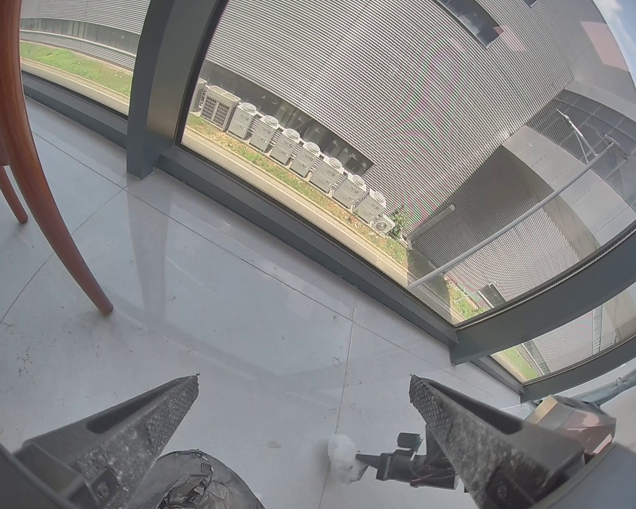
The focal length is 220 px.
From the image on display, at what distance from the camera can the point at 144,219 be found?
473 millimetres

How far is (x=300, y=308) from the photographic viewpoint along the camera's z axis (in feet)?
2.008

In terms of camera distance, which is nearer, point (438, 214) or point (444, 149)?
point (444, 149)

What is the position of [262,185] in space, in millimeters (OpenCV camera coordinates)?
(-172, -218, 679)

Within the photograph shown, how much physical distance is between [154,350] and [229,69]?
0.672m

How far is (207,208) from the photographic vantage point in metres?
0.608

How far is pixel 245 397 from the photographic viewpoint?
0.405 metres

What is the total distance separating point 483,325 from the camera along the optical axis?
2.913ft

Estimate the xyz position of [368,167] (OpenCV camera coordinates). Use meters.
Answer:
(0.138, -0.235, 0.589)

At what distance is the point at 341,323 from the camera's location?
0.671 m

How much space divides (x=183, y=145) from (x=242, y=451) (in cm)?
83.3

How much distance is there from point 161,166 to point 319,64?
1.693 feet

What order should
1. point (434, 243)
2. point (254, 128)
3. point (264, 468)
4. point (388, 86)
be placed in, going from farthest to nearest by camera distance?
1. point (434, 243)
2. point (254, 128)
3. point (388, 86)
4. point (264, 468)

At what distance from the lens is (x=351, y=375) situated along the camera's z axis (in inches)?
23.09

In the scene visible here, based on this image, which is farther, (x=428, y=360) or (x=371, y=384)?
(x=428, y=360)

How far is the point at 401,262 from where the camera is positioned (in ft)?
2.618

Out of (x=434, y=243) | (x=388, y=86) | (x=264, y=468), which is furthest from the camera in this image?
(x=434, y=243)

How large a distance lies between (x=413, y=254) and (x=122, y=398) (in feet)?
2.890

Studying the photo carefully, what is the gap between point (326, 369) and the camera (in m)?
0.554

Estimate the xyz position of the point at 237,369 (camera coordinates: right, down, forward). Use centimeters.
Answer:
(-17.1, 24.7, 42.8)

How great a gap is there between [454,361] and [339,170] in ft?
3.272

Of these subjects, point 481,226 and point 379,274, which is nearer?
point 481,226

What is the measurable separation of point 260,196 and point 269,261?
0.210 meters
